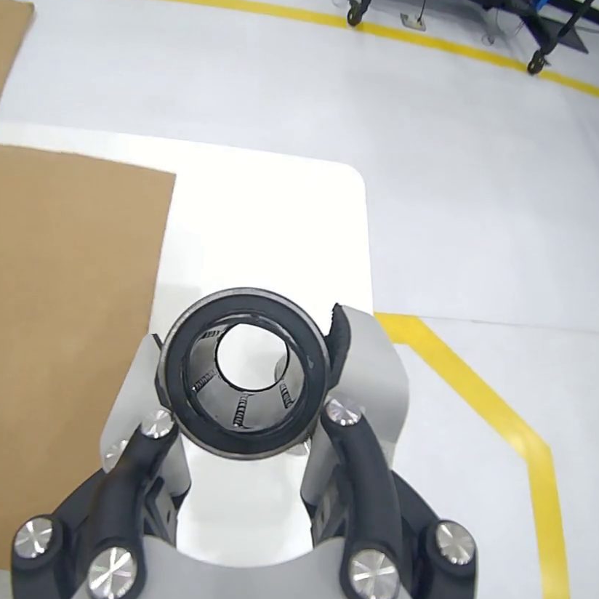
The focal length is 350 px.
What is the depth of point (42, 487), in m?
0.159
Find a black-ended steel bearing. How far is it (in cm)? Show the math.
Pixel: (230, 421)
Opposite edges: (158, 374), (328, 374)
Size in pixels = 328 - 158 = 170 px
Actual size ≈ 4.8 cm
Depth = focal length × actual size / size in pixels = 350 × 4.8 / 170 = 9.9 cm
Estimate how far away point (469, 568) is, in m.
0.064
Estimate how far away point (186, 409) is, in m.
0.097
